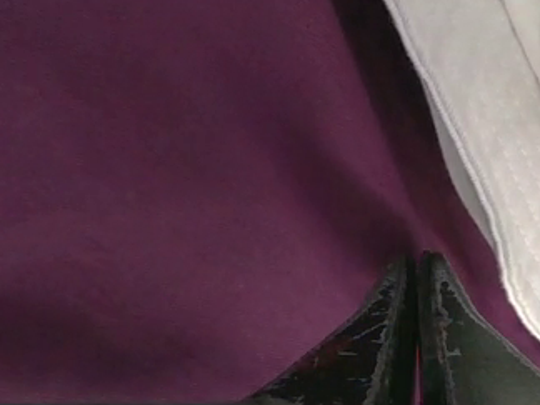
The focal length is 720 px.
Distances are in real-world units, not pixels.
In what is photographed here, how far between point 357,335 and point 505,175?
71 millimetres

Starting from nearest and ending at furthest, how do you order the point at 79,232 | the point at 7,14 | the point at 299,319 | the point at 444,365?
the point at 444,365, the point at 7,14, the point at 79,232, the point at 299,319

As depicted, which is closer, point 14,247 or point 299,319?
point 14,247

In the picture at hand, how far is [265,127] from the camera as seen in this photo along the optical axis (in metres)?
0.153

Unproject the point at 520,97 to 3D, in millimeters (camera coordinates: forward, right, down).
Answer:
(153, 56, -23)

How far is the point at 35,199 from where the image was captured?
0.148 m

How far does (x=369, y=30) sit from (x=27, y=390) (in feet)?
0.340

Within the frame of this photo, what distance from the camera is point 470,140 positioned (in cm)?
14.2

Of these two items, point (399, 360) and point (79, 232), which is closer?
point (399, 360)

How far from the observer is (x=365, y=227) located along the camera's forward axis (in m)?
0.171

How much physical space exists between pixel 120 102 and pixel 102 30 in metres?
0.014

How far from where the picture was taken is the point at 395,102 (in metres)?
0.158

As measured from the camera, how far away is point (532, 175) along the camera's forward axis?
0.160m

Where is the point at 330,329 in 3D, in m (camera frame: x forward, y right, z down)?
(0.182, 0.016, 0.031)

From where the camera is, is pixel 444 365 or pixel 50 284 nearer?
pixel 444 365

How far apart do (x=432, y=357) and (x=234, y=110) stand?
76 mm

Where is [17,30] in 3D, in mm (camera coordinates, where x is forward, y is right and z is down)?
(134, -42, -29)

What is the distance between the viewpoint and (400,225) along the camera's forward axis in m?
0.172

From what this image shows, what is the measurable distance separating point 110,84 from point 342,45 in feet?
0.148

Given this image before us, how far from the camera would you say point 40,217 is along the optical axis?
0.150 metres

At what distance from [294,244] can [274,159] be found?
0.073 feet

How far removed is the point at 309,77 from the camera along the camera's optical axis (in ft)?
0.492

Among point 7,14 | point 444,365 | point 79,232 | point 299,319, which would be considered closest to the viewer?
point 444,365
